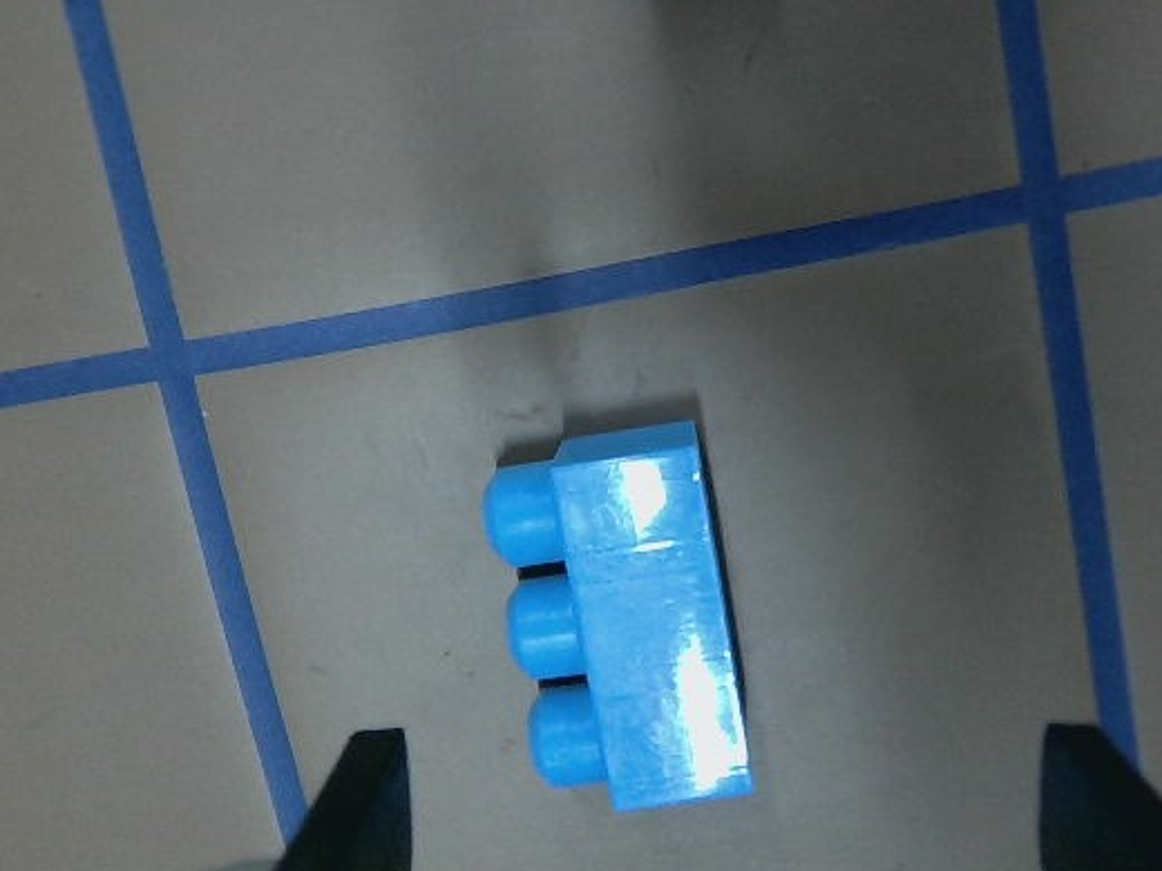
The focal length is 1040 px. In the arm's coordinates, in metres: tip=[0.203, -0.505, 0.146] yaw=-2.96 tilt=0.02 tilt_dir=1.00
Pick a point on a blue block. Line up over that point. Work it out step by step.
Blue block: at (633, 635)
Going straight down, the gripper lands at: (708, 553)
Gap right in the picture ≈ -0.019 m
Gap up in the picture ≈ -0.021 m
Picture right, in the arm's axes = (cos(yaw), sin(yaw)) = (cos(-2.96), sin(-2.96)) = (-0.984, -0.181)
Picture up, in the arm's axes = (-sin(yaw), cos(yaw)) = (0.181, -0.984)
Move = gap right × picture right + gap up × picture up = -0.019 × (-0.984, -0.181) + (-0.021) × (0.181, -0.984) = (0.015, 0.024) m
New position = tip + move = (0.203, -0.505) + (0.015, 0.024) = (0.218, -0.481) m
Length of the move = √(0.015² + 0.024²) = 0.028 m
Lined up before moving (within 0.02 m)? 0.028 ≥ 0.02, so no
